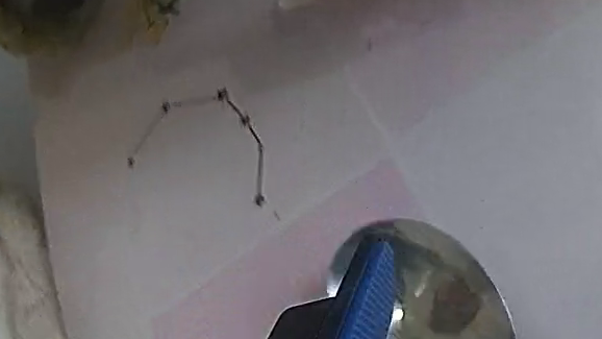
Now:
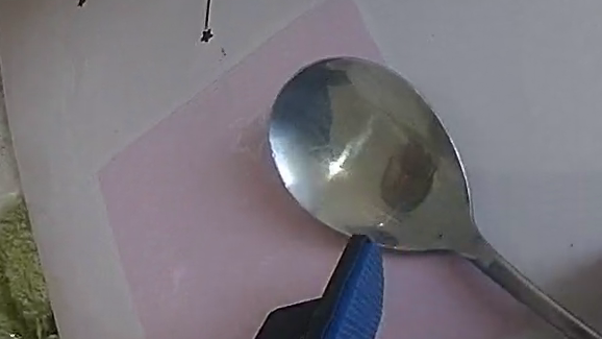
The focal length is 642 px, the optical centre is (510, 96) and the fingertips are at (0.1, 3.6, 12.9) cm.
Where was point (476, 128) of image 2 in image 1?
[518, 278]
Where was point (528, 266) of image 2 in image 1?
out of view
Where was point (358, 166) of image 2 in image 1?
[413, 315]
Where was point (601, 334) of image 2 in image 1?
out of view
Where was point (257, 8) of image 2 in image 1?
[308, 176]
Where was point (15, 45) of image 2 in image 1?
[61, 200]
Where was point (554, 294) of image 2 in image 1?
out of view
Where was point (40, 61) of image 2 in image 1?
[87, 216]
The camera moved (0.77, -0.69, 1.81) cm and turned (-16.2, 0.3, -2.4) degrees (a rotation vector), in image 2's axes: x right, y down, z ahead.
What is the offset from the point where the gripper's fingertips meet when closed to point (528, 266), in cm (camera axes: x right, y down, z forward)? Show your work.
In image 1: out of view, so can't triangulate
Depth ≈ 13.0 cm
Right of the camera = (x − centre x) × depth ÷ focal length = (528 − 510) × 13.0 ÷ 642 = 0.4 cm
Down from the camera = (y − centre y) × depth ÷ focal length = (266 − 96) × 13.0 ÷ 642 = 3.4 cm
From the fingertips = (right, down, depth) − fingertips = (0.4, 3.4, 13.0) − (0.1, 3.6, 12.9) = (0.3, -0.2, 0.1) cm
Is that point where the fingertips would close? yes
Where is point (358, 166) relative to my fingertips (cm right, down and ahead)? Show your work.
In image 1: (413, 315)
Lens distortion: small
With the camera's turn undone = (413, 315) rotated by (16.2, -0.3, 2.4) degrees = (410, 122)
Disparity in x = 410 − 358 = 52 px
Pixels from centre = 410 − 510 = -100 px
Depth = (focal length × move right − pixels from centre × move ahead) ÷ disparity = (642 × 0.77 − (-100) × 1.81) ÷ 52 = (494.34 − (-181)) ÷ 52 = 675.34 ÷ 52 = 13.0 cm
Right of the camera = (x − centre x) × depth ÷ focal length = (358 − 510) × 13.0 ÷ 642 = -3.1 cm
Down from the camera = (y − centre y) × depth ÷ focal length = (166 − 96) × 13.0 ÷ 642 = 1.4 cm
From the fingertips = (right, down, depth) − fingertips = (-3.1, 1.4, 13.0) − (0.1, 3.6, 12.9) = (-3.2, -2.2, 0.1) cm
Is that point where the fingertips would close? no
